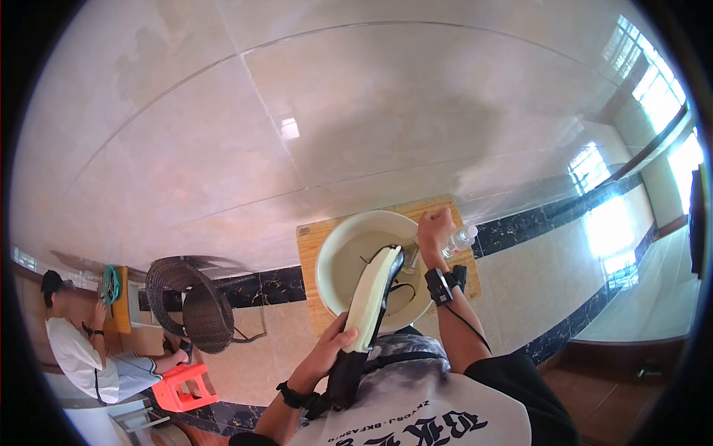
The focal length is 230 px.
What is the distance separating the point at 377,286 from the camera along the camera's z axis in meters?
0.376

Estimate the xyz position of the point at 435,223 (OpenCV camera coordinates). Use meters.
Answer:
(0.171, 0.005, 0.492)

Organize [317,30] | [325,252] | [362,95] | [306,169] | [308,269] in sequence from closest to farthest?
1. [317,30]
2. [362,95]
3. [306,169]
4. [325,252]
5. [308,269]

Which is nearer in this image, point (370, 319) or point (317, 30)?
point (317, 30)

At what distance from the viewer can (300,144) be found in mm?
411

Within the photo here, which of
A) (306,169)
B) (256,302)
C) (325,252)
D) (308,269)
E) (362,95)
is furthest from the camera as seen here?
(256,302)

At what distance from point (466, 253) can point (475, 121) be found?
1.623ft

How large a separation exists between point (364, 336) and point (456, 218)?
62.0 centimetres

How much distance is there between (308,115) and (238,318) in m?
1.612

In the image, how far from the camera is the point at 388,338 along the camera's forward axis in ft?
1.839

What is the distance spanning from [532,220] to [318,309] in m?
1.959

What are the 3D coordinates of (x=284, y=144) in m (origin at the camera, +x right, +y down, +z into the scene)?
(-0.139, -0.143, 0.396)

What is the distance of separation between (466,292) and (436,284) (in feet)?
1.383

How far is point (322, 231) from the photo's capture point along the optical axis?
0.814 meters

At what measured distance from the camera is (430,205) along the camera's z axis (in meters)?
0.841

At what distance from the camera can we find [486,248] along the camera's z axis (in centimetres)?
153.0

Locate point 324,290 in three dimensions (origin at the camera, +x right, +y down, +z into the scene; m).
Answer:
(-0.099, 0.199, 0.632)

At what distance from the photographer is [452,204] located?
85.1 centimetres

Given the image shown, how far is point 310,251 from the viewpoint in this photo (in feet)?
2.572

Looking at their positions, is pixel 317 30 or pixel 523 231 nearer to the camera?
pixel 317 30

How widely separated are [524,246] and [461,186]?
128.9cm

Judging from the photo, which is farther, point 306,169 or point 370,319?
point 306,169

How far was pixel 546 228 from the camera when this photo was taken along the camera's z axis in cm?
161.2
